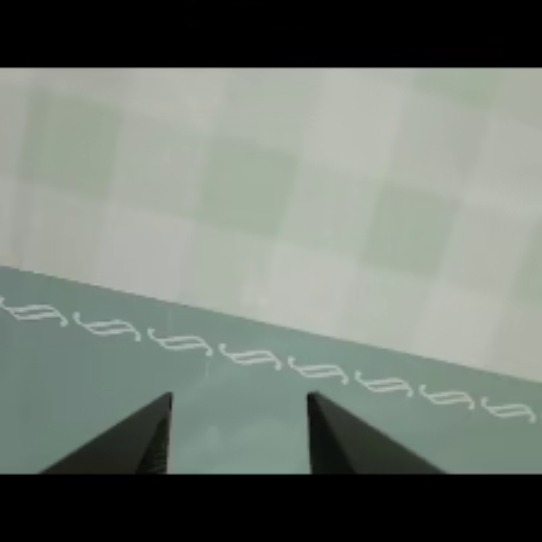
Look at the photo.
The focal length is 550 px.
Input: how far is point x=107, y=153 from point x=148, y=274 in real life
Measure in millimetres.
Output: 57 millimetres
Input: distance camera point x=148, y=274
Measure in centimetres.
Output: 26.2 centimetres
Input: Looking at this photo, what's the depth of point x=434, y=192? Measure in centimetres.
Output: 26.0 centimetres
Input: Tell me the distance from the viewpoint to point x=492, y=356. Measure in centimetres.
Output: 28.4 centimetres
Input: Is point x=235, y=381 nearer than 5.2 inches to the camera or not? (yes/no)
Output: no
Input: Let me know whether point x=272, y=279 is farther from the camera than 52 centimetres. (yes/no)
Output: no
